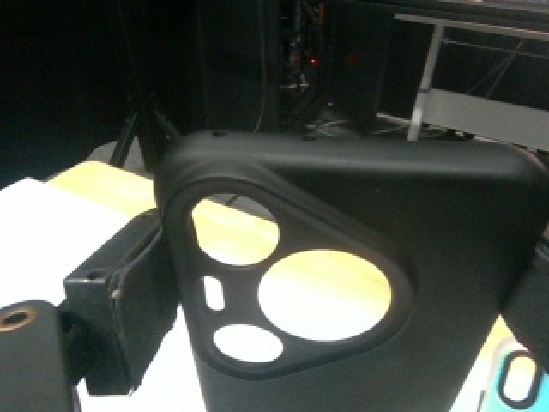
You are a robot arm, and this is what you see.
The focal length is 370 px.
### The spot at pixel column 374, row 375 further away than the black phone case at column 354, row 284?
no

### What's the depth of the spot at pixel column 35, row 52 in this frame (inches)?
roughly 45.9 inches

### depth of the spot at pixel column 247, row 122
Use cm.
roughly 156.3 centimeters

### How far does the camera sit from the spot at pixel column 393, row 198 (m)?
roughly 0.068 meters

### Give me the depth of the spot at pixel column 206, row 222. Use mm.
roughly 498 millimeters

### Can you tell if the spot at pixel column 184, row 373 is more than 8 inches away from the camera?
yes

